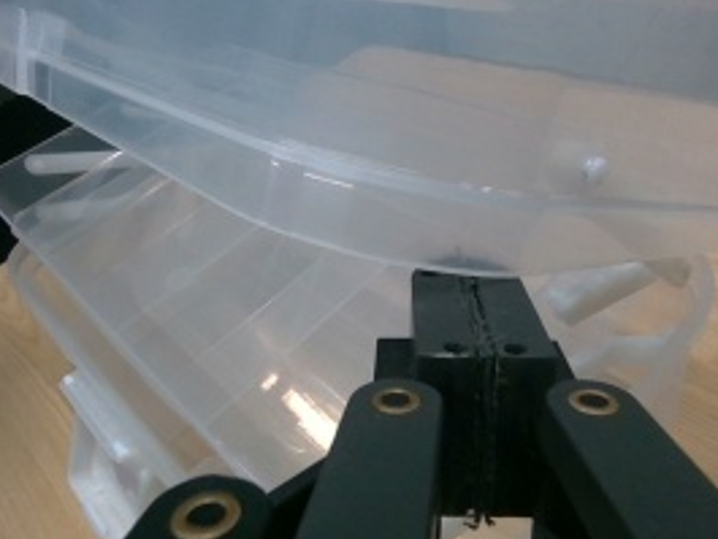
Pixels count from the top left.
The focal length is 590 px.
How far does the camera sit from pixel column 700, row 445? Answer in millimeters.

254 millimeters

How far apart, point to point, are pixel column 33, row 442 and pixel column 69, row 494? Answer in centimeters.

5.6 centimeters

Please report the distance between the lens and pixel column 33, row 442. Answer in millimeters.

375 millimeters

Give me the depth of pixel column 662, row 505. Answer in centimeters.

5.3 centimeters

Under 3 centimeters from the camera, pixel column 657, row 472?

nope

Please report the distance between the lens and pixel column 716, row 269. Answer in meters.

0.323 meters

